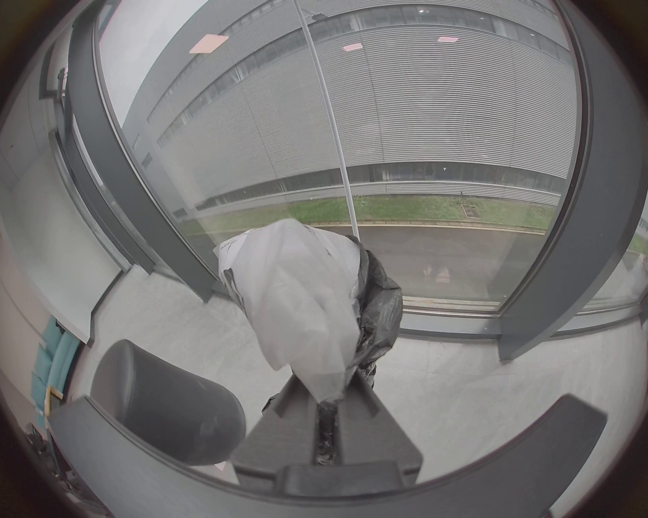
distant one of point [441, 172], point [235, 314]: point [235, 314]
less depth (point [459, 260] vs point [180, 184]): point [459, 260]
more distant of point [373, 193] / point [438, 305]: point [438, 305]
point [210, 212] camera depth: 57.8 cm
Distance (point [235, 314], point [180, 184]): 65.8 cm
